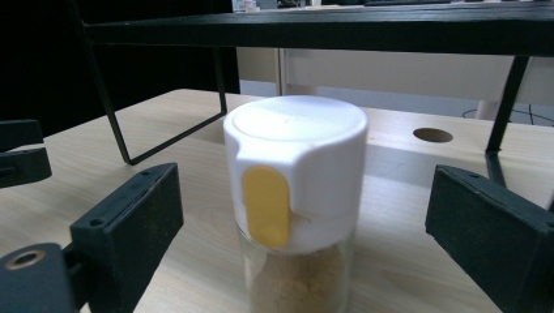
Q1. Pixel (430, 271) to pixel (140, 114), how far? Use inches. Round it.
A1. Around 18 inches

Q2. Pixel (273, 43) to pixel (401, 159), how far? Use inches. Round it.
A2. Around 8 inches

Q3. Pixel (160, 114) to pixel (405, 170), how far? Use inches. Round it.
A3. Around 15 inches

Q4. camera to pixel (273, 43) distance pls
Use inches. Round it.
A4. Around 6 inches

Q5. Range to pixel (140, 114)? Use inches. Round it.
A5. Around 19 inches

